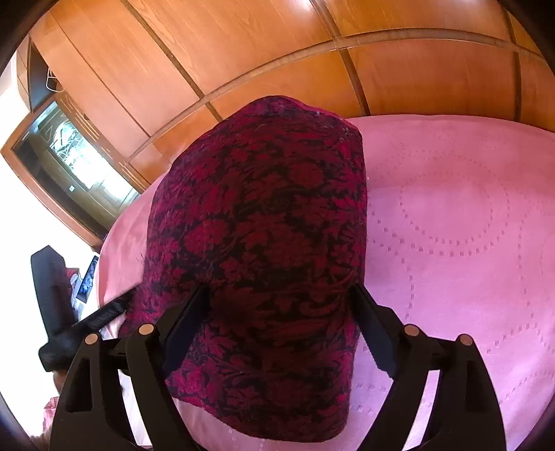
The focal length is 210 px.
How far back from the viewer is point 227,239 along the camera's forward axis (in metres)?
0.109

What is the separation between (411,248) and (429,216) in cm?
4.1

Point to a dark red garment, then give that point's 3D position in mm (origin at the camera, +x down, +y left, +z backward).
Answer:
[263,222], at (-5, 7, -106)

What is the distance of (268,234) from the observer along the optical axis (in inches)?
4.08

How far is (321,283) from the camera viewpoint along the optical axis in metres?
0.096

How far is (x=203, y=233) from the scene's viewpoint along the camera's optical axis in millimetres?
117

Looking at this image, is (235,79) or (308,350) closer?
(308,350)

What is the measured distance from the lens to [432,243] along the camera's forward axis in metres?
0.152

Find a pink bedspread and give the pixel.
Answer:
(468,226)

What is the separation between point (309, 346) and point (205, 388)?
0.066 metres

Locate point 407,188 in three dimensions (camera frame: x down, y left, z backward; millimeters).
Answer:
(-47, -138, -196)

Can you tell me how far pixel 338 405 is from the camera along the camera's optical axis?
7.6cm

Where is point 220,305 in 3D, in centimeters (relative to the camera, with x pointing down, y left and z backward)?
(3.7, 2.9, -10.0)

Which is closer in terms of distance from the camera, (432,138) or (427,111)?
(432,138)

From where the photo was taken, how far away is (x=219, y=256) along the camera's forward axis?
0.352ft

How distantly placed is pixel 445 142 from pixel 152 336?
0.347m

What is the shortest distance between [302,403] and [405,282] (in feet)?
0.404

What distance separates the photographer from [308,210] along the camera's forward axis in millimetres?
107
